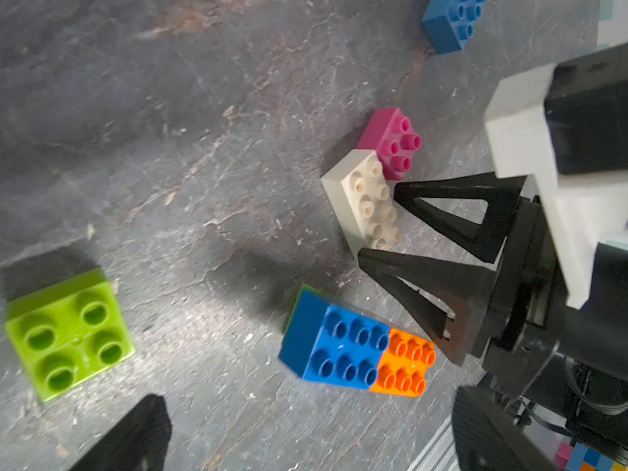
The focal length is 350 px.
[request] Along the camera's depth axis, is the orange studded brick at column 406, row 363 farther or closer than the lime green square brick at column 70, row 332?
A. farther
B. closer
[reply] A
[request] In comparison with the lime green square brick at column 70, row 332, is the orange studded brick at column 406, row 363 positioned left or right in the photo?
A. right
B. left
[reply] A
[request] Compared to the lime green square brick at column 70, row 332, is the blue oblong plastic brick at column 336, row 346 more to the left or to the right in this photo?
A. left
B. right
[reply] B
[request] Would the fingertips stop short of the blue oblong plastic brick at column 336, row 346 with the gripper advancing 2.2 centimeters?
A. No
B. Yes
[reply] B
